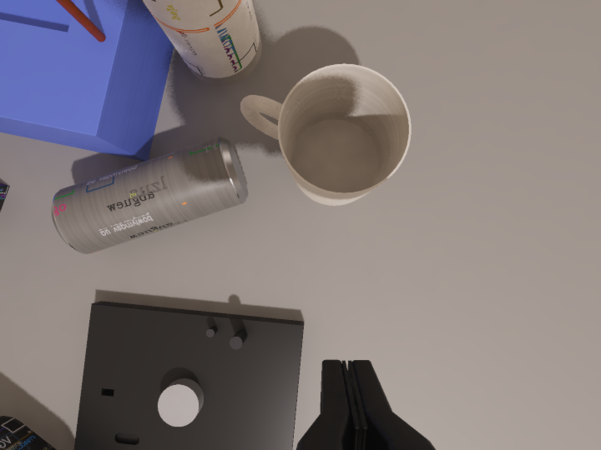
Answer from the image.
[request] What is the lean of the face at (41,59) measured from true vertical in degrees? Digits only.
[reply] 90
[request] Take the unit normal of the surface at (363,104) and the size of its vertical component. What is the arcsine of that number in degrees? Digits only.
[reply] 2
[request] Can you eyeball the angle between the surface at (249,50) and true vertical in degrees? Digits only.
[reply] 0
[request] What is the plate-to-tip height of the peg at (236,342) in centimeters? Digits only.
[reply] 2.3
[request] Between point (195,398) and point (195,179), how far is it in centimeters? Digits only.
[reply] 16.2
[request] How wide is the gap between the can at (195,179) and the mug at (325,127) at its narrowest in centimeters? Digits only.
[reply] 2.1
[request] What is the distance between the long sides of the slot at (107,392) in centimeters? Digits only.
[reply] 0.5
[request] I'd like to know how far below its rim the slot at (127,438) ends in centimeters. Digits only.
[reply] 0.4
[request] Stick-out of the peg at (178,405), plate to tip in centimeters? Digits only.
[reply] 1.3
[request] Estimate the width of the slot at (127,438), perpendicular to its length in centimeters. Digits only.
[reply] 0.8
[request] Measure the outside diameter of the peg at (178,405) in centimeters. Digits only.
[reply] 3.1
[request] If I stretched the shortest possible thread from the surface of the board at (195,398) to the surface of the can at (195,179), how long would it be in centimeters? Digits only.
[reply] 4.1
